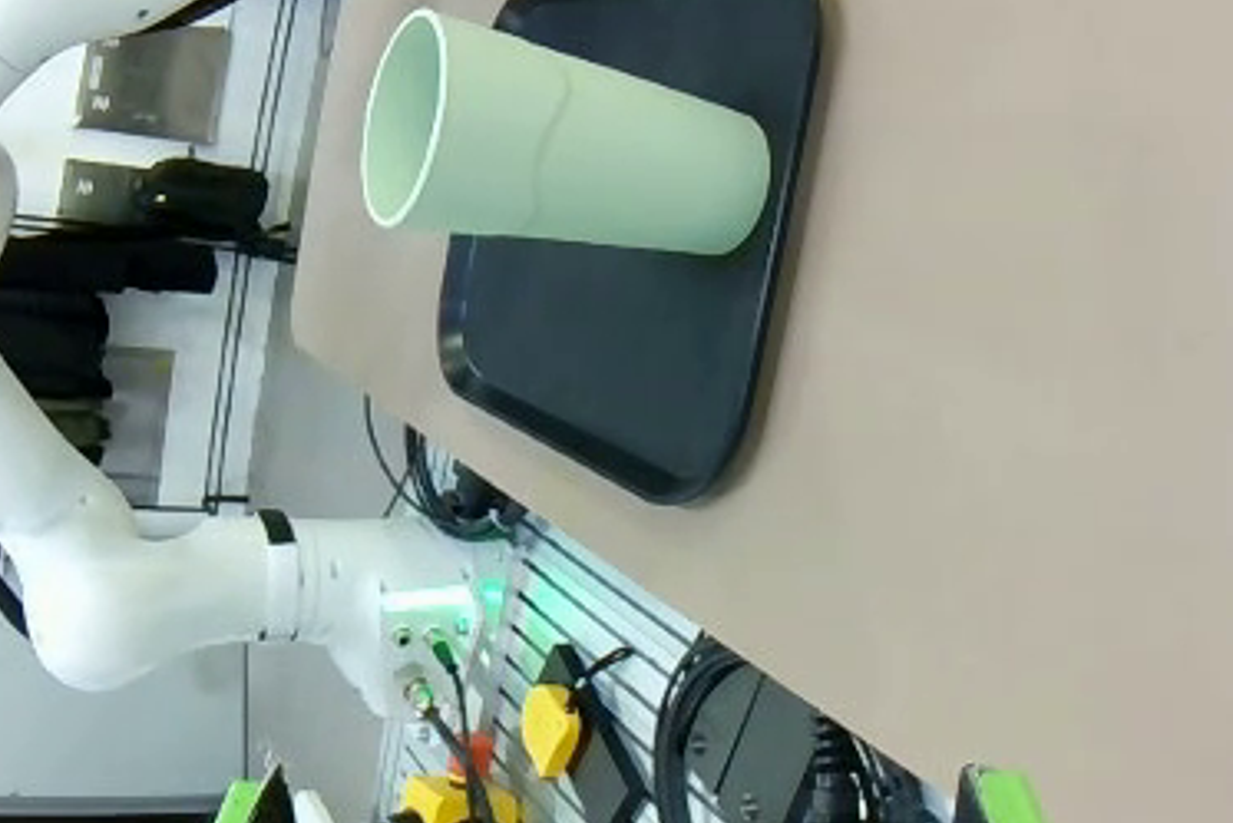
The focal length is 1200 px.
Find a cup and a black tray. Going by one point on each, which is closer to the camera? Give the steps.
Cup: pixel (500, 133), depth ≈ 43.1 cm
Black tray: pixel (609, 352), depth ≈ 61.9 cm
Comparison: 43.1 < 61.9
Closer: cup
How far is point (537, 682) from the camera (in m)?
0.914
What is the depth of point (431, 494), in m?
1.065
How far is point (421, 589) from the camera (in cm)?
101.7
